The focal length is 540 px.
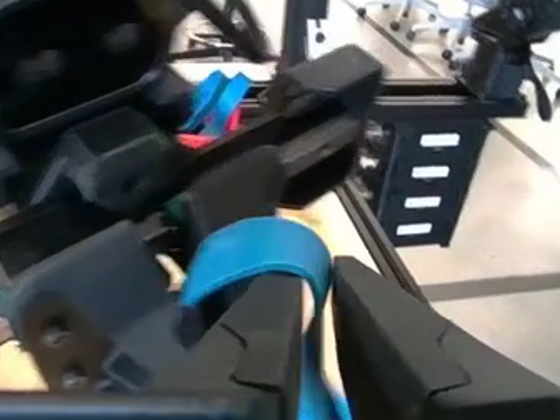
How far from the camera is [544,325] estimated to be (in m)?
1.56

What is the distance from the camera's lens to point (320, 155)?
17.7 centimetres

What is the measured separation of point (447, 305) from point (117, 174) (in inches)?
62.29

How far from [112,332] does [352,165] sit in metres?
0.12

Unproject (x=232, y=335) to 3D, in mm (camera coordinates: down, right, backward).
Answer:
(17, -6, -72)

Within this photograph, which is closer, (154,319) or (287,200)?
(154,319)

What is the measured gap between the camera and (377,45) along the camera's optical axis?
11.319 feet

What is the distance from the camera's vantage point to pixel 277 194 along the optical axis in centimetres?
14.5

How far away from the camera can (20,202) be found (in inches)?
5.20

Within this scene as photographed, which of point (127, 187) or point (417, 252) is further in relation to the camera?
point (417, 252)

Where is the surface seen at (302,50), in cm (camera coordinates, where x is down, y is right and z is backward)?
(-15.8, 2.2, -53.2)

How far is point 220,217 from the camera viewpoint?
5.21 inches

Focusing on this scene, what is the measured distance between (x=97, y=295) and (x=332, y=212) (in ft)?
1.13

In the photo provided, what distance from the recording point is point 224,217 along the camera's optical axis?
0.436 ft

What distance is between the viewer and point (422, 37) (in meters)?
3.65

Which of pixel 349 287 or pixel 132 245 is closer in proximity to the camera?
pixel 349 287

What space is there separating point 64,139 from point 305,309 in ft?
0.24
